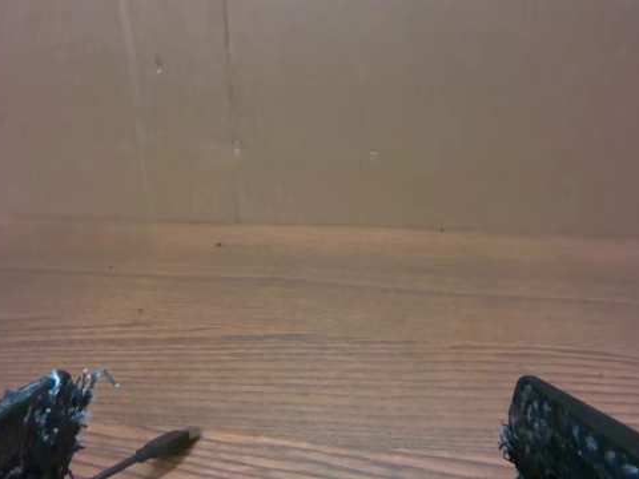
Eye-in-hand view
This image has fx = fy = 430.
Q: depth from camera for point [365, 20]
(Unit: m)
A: about 0.532 m
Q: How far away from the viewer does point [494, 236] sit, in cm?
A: about 60.5 cm
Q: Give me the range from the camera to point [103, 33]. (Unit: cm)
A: about 56.4 cm
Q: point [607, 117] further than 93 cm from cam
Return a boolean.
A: false
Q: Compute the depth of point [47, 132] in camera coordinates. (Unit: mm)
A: about 626 mm
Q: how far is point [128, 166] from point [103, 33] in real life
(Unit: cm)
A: about 18.3 cm
